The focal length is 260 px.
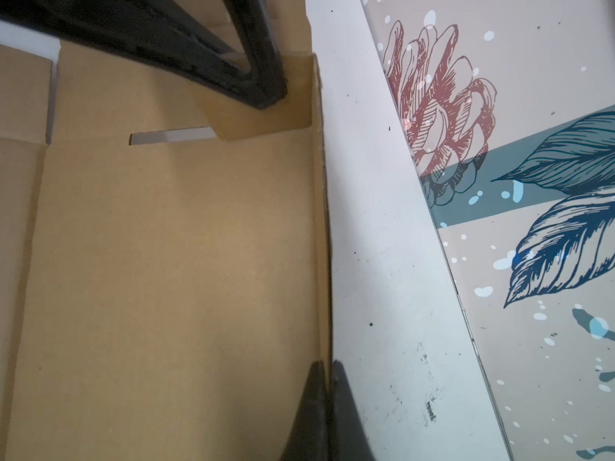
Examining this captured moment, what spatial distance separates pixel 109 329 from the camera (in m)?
0.13

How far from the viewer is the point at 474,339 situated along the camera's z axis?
1.431 ft

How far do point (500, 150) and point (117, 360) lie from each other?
436 mm

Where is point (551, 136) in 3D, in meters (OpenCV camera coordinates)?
(0.297, -0.107, 0.291)

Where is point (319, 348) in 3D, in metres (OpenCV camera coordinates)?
(0.006, 0.048, 0.114)

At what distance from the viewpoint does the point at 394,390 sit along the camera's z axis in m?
0.30

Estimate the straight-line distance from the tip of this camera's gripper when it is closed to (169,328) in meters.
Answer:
0.08

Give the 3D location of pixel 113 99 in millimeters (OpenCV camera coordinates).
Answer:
(-111, -71, 158)

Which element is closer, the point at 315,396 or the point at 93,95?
the point at 315,396

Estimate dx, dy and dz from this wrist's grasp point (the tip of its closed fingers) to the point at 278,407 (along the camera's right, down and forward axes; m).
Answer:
(-0.019, 0.022, 0.020)

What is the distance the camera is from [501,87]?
31.1 centimetres

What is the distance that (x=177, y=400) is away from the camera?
121 mm

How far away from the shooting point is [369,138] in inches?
13.09

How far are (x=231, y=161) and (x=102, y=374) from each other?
0.11m

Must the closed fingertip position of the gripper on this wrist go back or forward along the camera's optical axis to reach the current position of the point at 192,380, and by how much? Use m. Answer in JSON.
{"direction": "forward", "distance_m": 0.026}

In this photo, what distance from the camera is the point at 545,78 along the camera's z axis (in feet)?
0.92

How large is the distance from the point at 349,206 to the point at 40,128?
245mm

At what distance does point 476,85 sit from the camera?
1.083ft

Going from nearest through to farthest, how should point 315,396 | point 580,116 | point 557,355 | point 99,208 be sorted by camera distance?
point 315,396 → point 99,208 → point 580,116 → point 557,355

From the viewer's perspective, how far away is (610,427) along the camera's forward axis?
1.085 feet

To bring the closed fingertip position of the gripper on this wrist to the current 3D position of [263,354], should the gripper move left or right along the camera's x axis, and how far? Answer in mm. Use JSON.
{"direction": "left", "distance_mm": 26}

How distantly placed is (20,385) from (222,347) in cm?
9.7

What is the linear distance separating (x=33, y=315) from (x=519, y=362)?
0.57 m

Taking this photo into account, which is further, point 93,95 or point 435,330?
point 435,330

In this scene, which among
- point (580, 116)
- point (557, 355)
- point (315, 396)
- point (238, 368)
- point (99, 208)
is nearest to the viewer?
point (315, 396)

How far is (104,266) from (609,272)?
494 millimetres

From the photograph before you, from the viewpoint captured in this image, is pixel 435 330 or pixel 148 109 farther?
pixel 435 330
